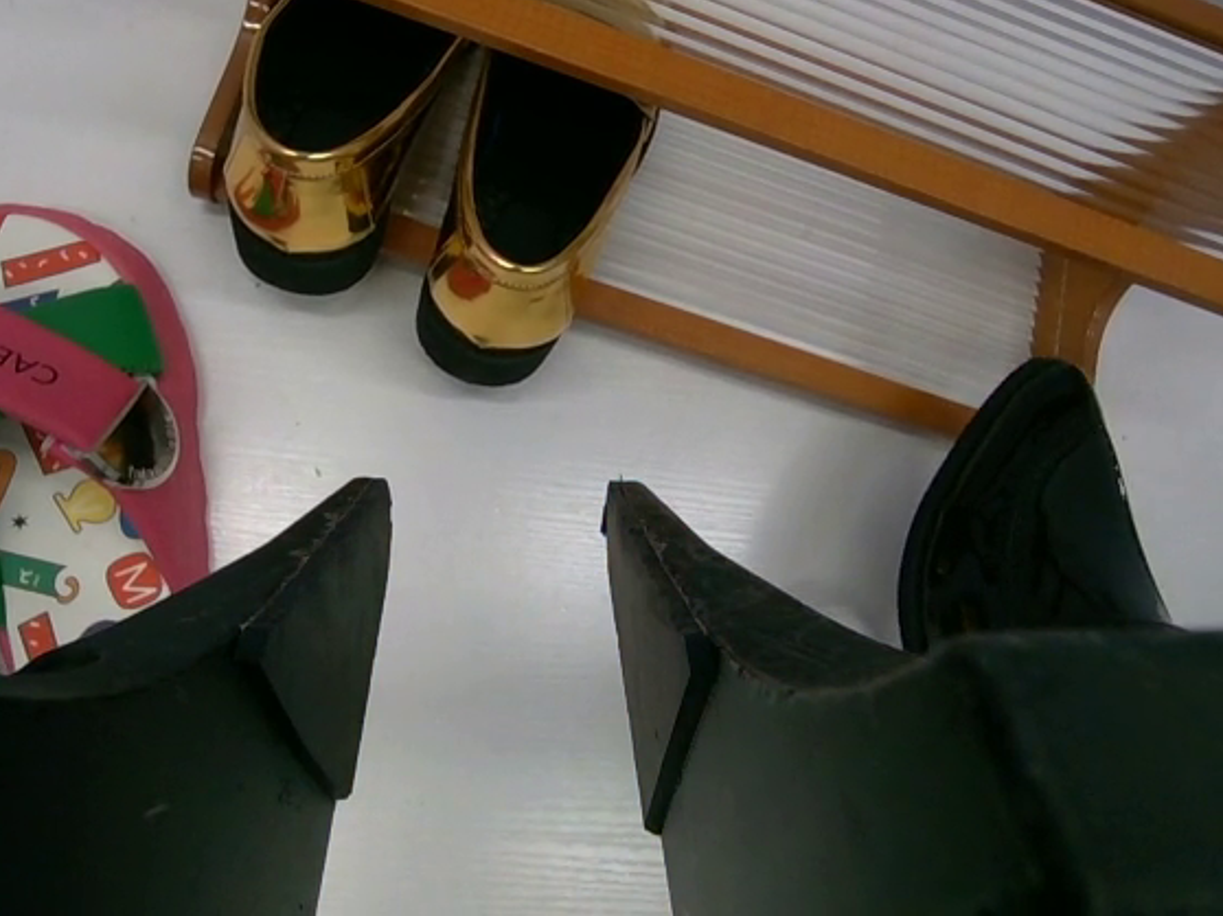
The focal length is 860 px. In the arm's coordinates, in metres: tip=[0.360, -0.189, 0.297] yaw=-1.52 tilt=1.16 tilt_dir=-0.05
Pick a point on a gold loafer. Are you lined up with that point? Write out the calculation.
Gold loafer: at (345, 73)
Spot straight below the gripper: (397, 581)
Gap right in the image ≈ -0.035 m
Gap up in the image ≈ 0.200 m
Image right, in the arm's axes = (cos(yaw), sin(yaw)) = (cos(-1.52), sin(-1.52)) = (0.051, -0.999)
Image up, in the arm's axes = (-sin(yaw), cos(yaw)) = (0.999, 0.051)
Move = gap right · image right + gap up · image up = -0.035 · (0.051, -0.999) + 0.200 · (0.999, 0.051) = (0.198, 0.045) m
New position = tip + move = (0.360, -0.189) + (0.198, 0.045) = (0.558, -0.144) m
Length of the move = √(0.198² + 0.045²) = 0.203 m
Lined up (within 0.02 m)? 0.203 ≥ 0.02, so no
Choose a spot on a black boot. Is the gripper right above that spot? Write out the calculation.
Black boot: at (1022, 537)
Spot straight below the gripper: (397, 581)
Gap right in the image ≈ 0.249 m
Gap up in the image ≈ 0.011 m
Image right, in the arm's axes = (cos(yaw), sin(yaw)) = (cos(-1.52), sin(-1.52)) = (0.051, -0.999)
Image up, in the arm's axes = (-sin(yaw), cos(yaw)) = (0.999, 0.051)
Move = gap right · image right + gap up · image up = 0.249 · (0.051, -0.999) + 0.011 · (0.999, 0.051) = (0.024, -0.248) m
New position = tip + move = (0.360, -0.189) + (0.024, -0.248) = (0.384, -0.437) m
Length of the move = √(0.024² + (-0.248)²) = 0.249 m
Lined up (within 0.02 m)? 0.249 ≥ 0.02, so no
